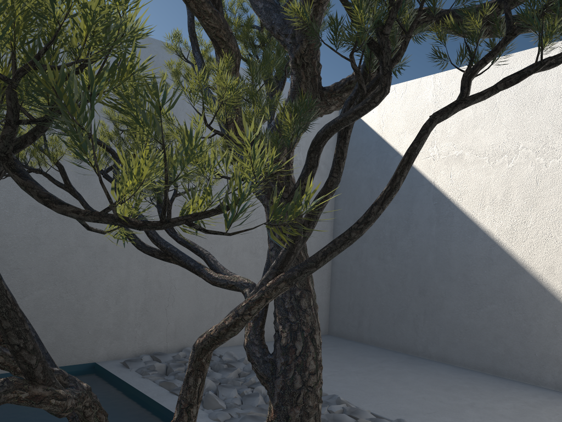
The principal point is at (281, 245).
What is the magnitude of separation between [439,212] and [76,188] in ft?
10.6

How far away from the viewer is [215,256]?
467cm

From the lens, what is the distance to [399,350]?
4.92m

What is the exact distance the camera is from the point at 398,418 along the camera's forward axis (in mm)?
2930

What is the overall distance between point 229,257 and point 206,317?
2.02 ft

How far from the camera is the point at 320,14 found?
4.07 feet

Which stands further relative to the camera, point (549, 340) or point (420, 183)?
point (420, 183)

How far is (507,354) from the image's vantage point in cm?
409

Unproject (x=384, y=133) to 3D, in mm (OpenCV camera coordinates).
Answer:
(1099, -1193, 5157)

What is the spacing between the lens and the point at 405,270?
490 centimetres

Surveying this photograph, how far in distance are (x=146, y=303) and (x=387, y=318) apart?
2.44 meters

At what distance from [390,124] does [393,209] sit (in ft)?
2.96

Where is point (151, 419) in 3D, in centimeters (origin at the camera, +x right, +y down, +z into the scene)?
(-78, 104, 292)

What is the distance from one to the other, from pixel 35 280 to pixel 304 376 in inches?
118

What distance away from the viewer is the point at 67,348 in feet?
12.5

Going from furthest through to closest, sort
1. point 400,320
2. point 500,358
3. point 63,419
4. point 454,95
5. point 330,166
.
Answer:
point 330,166
point 400,320
point 454,95
point 500,358
point 63,419

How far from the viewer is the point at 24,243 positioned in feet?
11.8

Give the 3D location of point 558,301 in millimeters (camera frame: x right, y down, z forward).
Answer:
(2172, 431, 3800)

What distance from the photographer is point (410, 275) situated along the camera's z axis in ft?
15.9

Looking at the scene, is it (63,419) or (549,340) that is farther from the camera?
(549,340)

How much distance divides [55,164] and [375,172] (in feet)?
13.2

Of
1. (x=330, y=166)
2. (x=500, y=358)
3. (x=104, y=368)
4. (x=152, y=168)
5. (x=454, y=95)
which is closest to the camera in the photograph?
(x=152, y=168)

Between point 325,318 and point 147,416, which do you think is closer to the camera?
point 147,416
